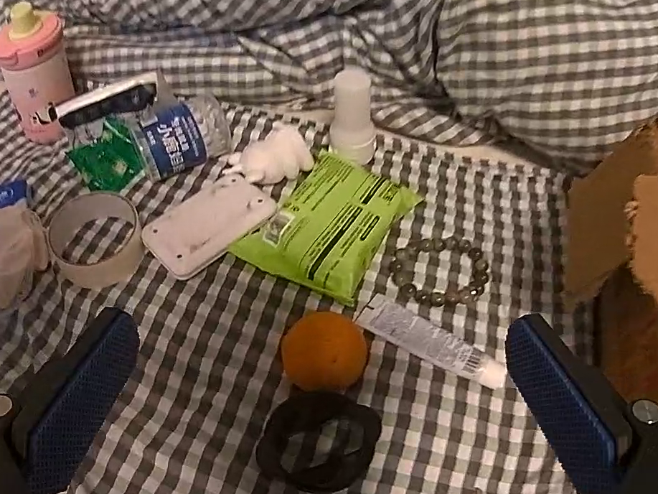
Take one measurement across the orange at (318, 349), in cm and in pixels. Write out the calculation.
Physical size: about 5.9 cm
Edge pixels: (279, 349), (370, 351)
Size in pixels = sqrt((370 - 279)^2 + (351 - 349)^2) = 91 px
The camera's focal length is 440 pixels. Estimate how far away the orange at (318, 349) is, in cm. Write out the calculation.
Depth = focal length * physical size / size in pixels = 440 * 5.9 / 91 = 28.5 cm
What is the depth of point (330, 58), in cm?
46.9
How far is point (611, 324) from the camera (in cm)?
27.1
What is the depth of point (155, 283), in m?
0.33
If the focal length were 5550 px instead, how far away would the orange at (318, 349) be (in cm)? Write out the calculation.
Depth = focal length * physical size / size in pixels = 5550 * 5.9 / 91 = 359.8 cm
